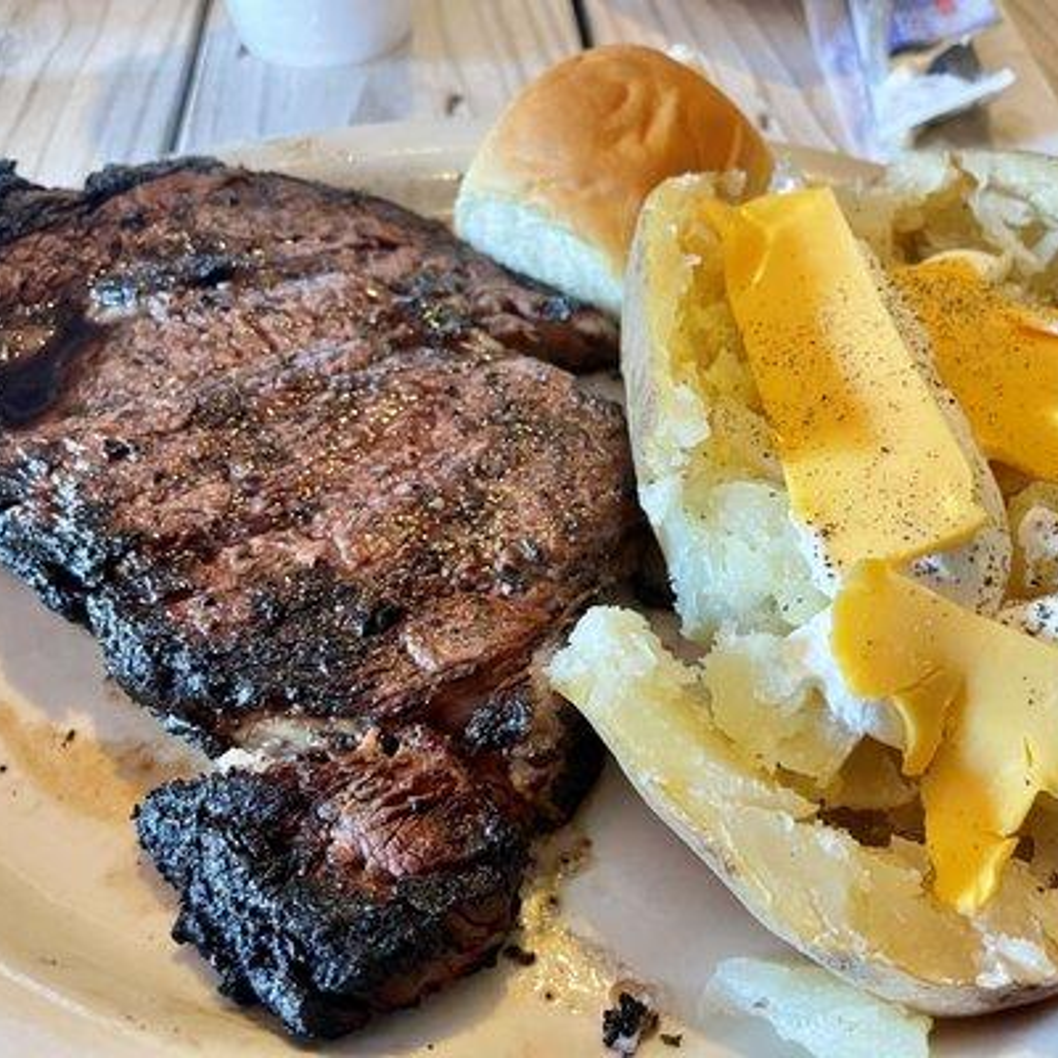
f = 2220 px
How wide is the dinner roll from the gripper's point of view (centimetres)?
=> To grasp the dinner roll, the gripper must open about 5.3 cm.
